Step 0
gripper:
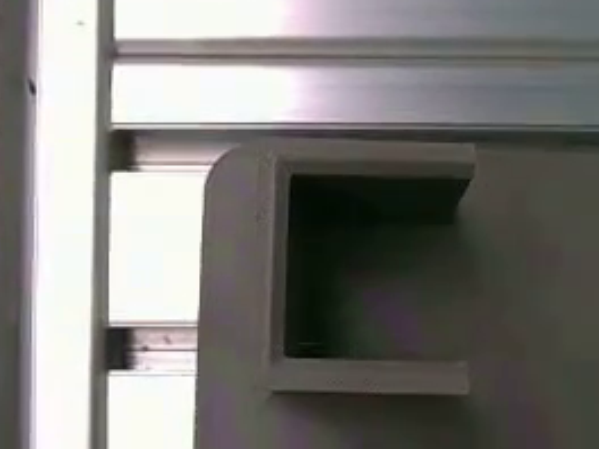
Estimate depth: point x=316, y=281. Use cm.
17.5 centimeters
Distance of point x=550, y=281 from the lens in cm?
17.2 centimeters
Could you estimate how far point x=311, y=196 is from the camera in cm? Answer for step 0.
15.3 centimeters
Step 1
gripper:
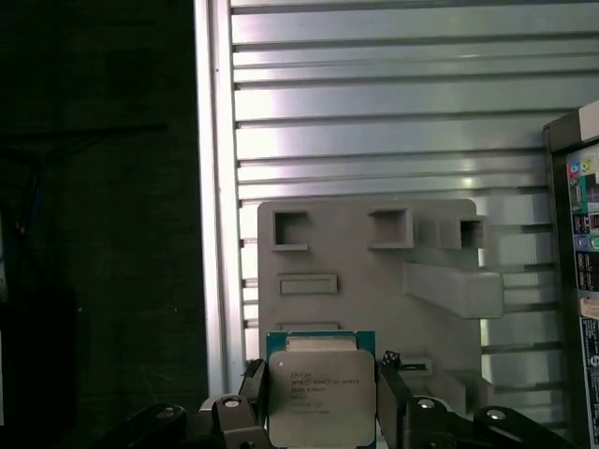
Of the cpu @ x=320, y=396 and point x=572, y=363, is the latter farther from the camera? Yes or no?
yes
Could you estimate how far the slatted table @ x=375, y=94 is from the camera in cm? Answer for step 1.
37.7 centimeters
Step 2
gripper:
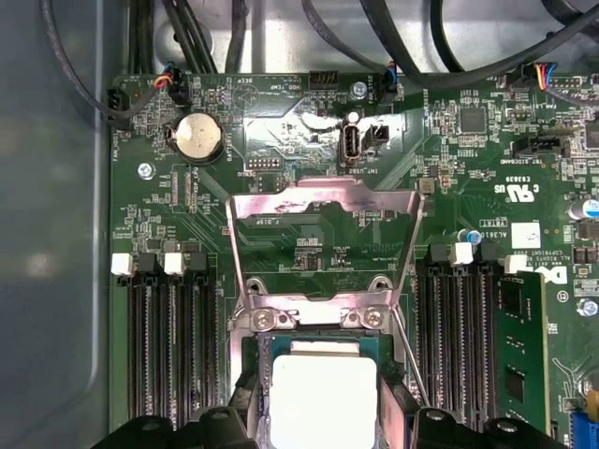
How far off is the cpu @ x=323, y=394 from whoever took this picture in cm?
14.1 centimeters
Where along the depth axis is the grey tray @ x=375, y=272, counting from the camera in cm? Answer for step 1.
36.4 centimeters
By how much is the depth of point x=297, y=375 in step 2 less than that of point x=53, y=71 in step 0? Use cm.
4.6 centimeters
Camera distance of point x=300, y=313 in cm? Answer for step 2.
15.9 centimeters
